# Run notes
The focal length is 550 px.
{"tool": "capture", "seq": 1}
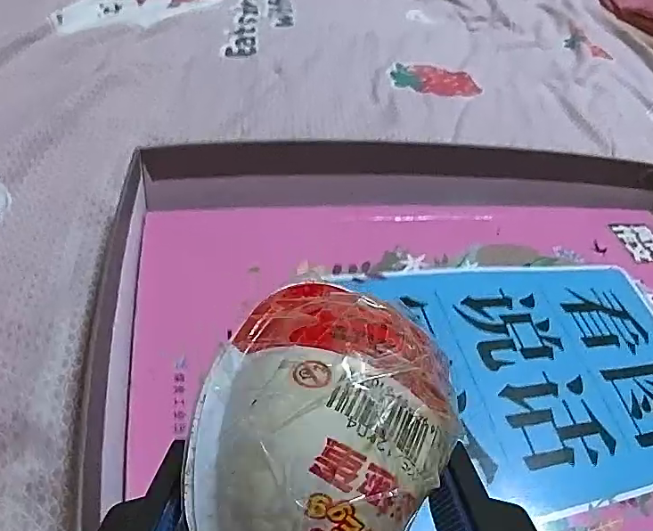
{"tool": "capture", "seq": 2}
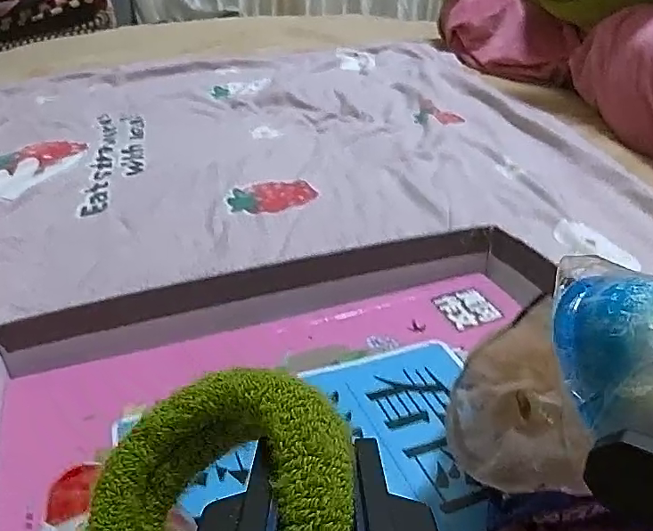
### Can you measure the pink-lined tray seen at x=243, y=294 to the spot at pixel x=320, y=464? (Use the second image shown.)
about 203 mm

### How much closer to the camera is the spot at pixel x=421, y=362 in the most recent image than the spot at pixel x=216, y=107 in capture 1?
48 mm

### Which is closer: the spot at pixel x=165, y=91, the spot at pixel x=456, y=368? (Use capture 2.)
the spot at pixel x=456, y=368

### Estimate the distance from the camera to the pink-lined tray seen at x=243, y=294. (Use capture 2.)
about 296 mm

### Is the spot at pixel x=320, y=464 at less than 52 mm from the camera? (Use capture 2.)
nope

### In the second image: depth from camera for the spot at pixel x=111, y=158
about 500 mm

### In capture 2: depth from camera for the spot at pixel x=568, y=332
about 113 mm

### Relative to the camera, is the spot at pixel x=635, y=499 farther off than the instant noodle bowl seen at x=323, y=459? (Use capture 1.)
yep

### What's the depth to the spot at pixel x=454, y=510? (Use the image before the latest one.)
about 92 mm

